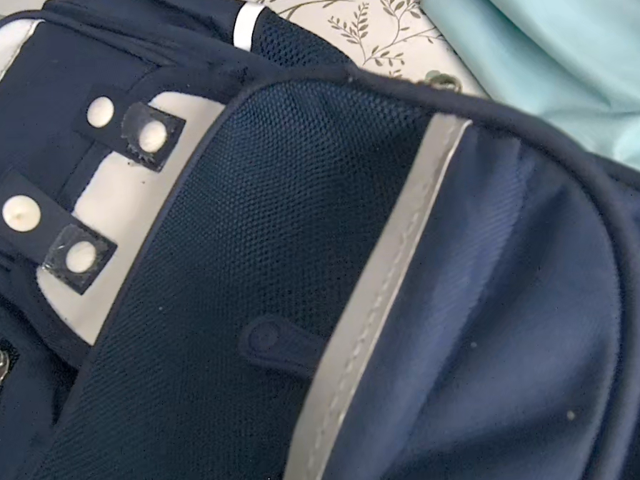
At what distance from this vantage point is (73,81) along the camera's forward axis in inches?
10.19

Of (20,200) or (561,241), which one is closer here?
(561,241)

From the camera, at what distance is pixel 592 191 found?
9.3cm

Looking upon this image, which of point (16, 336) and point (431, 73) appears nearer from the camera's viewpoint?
point (16, 336)

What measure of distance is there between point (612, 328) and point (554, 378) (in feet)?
0.042

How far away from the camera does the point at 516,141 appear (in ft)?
0.317

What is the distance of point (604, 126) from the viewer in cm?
31.7

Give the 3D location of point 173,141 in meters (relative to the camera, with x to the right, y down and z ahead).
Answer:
(-0.073, -0.044, 0.241)

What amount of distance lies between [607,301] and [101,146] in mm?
228

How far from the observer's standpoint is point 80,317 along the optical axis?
8.19 inches

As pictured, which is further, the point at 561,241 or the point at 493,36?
the point at 493,36

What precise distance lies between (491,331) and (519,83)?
0.304 meters

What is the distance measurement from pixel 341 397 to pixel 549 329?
0.131 ft

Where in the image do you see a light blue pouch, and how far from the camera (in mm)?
[568, 40], 326 mm

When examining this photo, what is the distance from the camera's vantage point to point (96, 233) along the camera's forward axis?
223mm

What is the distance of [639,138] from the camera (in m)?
0.310

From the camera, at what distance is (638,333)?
3.36 inches

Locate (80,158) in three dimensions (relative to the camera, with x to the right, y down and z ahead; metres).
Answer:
(-0.119, -0.036, 0.240)
